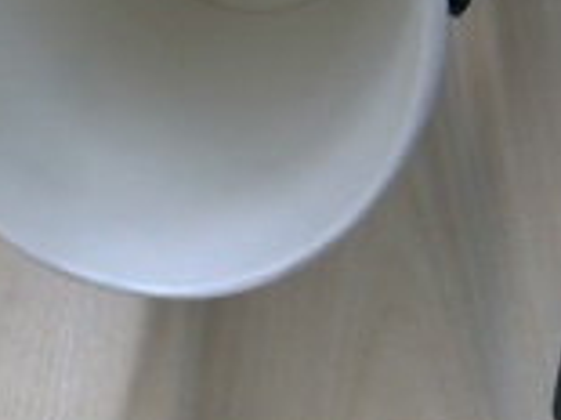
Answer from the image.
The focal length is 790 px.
Q1. Checking: how far is pixel (x=266, y=295) from my camera right now?
1) 12cm
2) 21cm
A1. 2

Q2. Checking: how far is pixel (x=522, y=374) from my camera right now?
1) 13cm
2) 20cm
3) 8cm
4) 31cm
A2. 2

Q3. Checking: how far is pixel (x=443, y=204) from my camera right now?
1) 14cm
2) 23cm
A3. 2

Q4. Checking: how far is pixel (x=240, y=349) from my camera right now?
1) 29cm
2) 20cm
3) 43cm
4) 63cm
A4. 2

Q5. Checking: how far is pixel (x=63, y=400) from my camera right now?
1) 40cm
2) 19cm
3) 9cm
A5. 2

